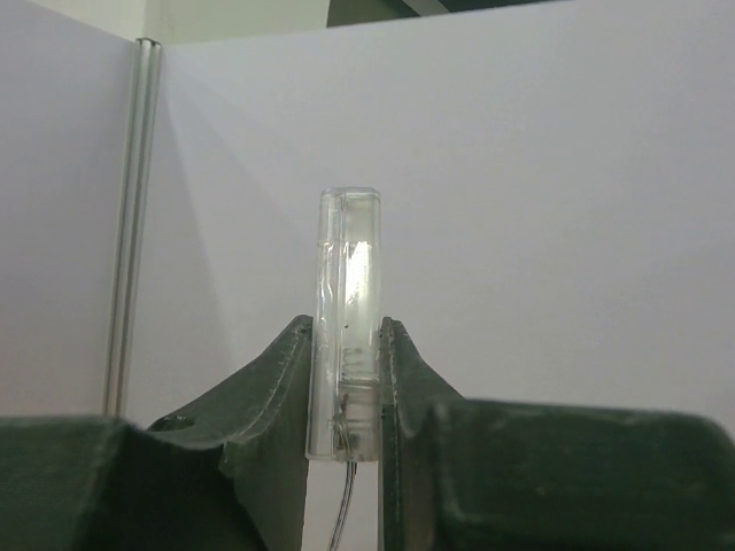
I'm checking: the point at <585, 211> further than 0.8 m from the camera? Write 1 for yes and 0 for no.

0

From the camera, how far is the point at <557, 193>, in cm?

48.1 cm, roughly.

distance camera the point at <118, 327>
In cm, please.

I'd say 89.5 cm.

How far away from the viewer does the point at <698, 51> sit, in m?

Somewhere near 0.418 m.

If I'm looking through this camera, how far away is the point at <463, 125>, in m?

It's 0.538 m away.

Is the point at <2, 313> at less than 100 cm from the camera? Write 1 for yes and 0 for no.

1

